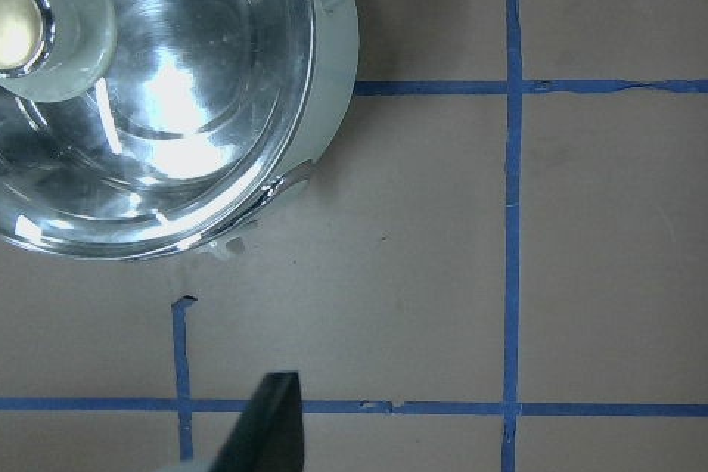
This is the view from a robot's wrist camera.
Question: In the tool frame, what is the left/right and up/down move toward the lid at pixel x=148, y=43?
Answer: left 19.2 cm and up 8.4 cm

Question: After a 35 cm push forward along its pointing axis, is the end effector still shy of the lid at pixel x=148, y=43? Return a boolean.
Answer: false

